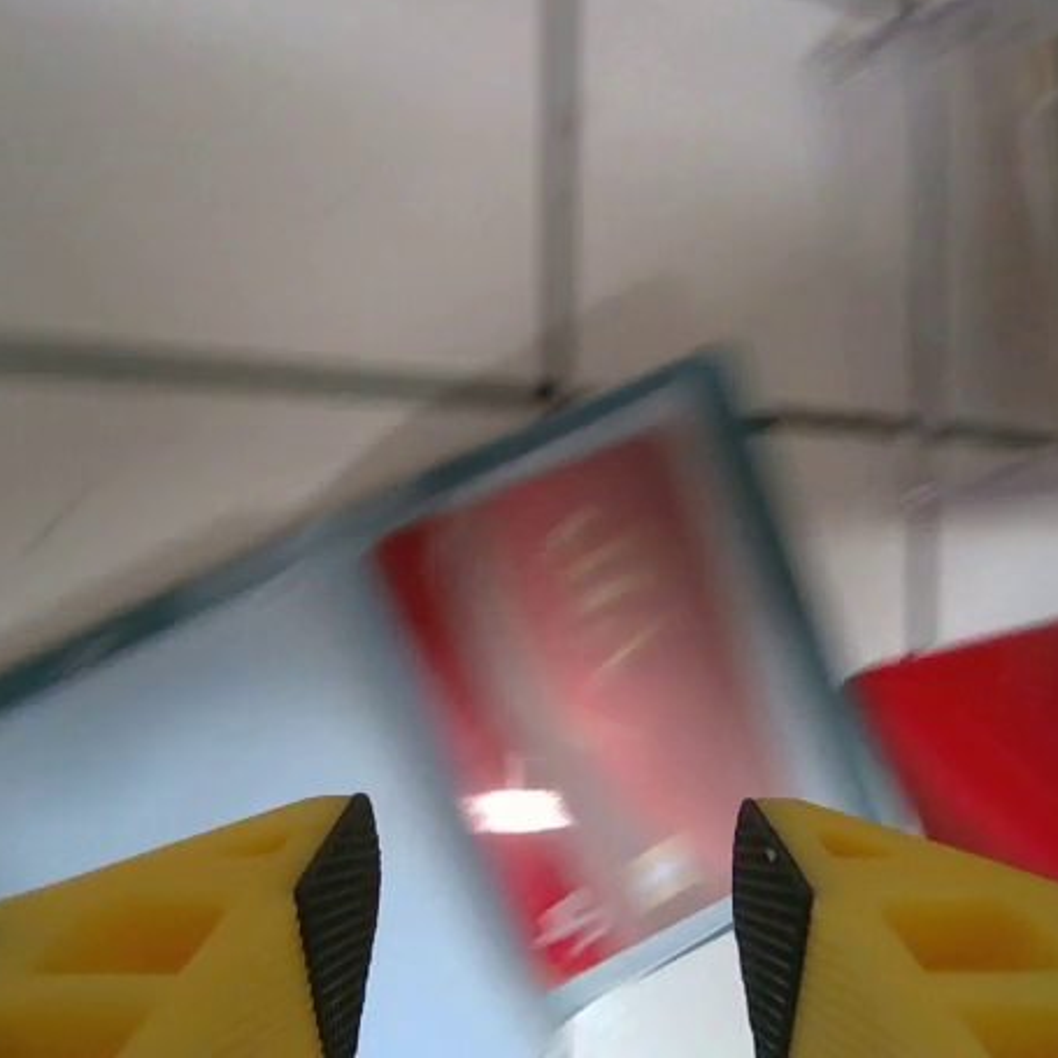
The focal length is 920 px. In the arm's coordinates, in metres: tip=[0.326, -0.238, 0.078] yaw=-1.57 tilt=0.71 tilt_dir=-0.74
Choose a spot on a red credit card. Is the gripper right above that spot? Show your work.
Red credit card: pixel (563, 605)
Spot straight below the gripper: (353, 731)
Offset right in the picture: about 0.031 m
Offset up in the picture: about 0.020 m
Picture right, in the arm's axes = (cos(yaw), sin(yaw)) = (cos(-1.57), sin(-1.57)) = (0.001, -1.000)
Picture up, in the arm's axes = (-sin(yaw), cos(yaw)) = (1.000, 0.001)
Move = offset right * picture right + offset up * picture up = 0.031 * (0.001, -1.000) + 0.020 * (1.000, 0.001) = (0.020, -0.031) m
Target = tip + move = (0.326, -0.238) + (0.020, -0.031) = (0.346, -0.269) m
Distance to move = sqrt(0.020^2 + (-0.031)^2) = 0.037 m
Lined up (within 0.02 m)? 0.037 >= 0.02, so no
